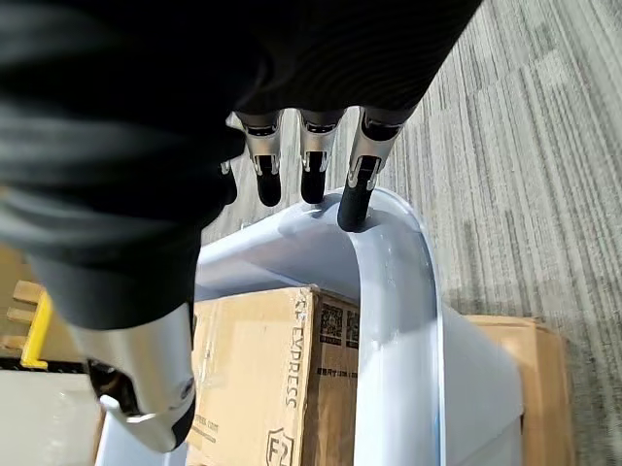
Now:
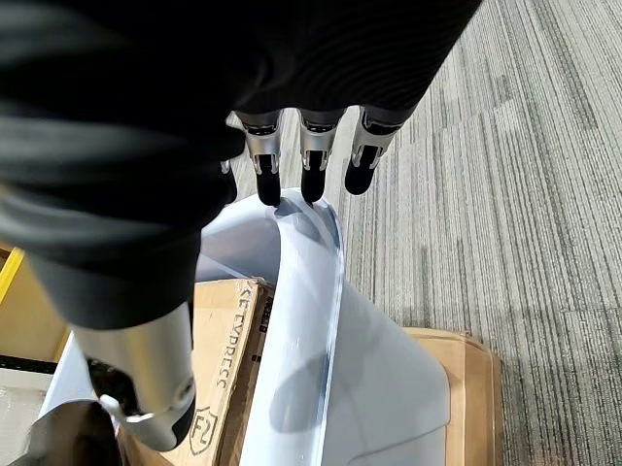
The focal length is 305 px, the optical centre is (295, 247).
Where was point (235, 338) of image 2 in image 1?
[298, 353]
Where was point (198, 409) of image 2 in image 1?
[271, 430]
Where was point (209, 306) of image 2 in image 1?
[261, 318]
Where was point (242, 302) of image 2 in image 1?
[299, 314]
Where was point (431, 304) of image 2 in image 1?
[481, 283]
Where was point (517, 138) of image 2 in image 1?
[566, 92]
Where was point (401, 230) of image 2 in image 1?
[440, 207]
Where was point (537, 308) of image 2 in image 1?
[606, 280]
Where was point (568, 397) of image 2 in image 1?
out of view
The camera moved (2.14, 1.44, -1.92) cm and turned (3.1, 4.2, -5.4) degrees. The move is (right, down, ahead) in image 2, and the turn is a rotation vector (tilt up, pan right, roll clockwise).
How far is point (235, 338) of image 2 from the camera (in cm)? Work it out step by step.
In image 1: (298, 353)
Lens distortion: small
Corrected for the turn = (298, 353) rotated by (-3.1, -4.2, 5.4) degrees = (264, 371)
Shift in y = 371 - 338 = 33 px
Pixels from centre = 371 - 247 = 124 px
Depth = (focal length * move down - pixels from centre * move ahead) / shift = (305 * 1.44 - 124 * (-1.92)) / 33 = (439.2 - (-238.08)) / 33 = 677.28 / 33 = 20.5 cm
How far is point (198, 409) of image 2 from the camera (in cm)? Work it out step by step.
In image 1: (271, 430)
Lens distortion: small
Corrected for the turn = (271, 430) rotated by (-3.1, -4.2, 5.4) degrees = (228, 451)
Shift in y = 451 - 409 = 42 px
Pixels from centre = 451 - 247 = 204 px
Depth = (focal length * move down - pixels from centre * move ahead) / shift = (305 * 1.44 - 204 * (-1.92)) / 42 = (439.2 - (-391.68)) / 42 = 830.88 / 42 = 19.8 cm
